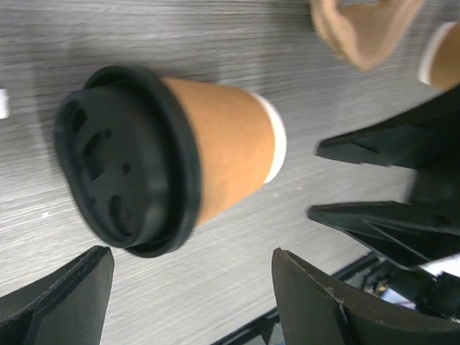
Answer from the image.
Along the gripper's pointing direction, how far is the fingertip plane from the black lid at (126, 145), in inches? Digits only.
1

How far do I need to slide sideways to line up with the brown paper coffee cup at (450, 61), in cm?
25 to the right

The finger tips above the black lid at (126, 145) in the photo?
no

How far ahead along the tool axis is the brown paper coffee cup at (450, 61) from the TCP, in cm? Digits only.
25

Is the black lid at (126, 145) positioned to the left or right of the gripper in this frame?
left

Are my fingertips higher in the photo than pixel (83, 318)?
yes

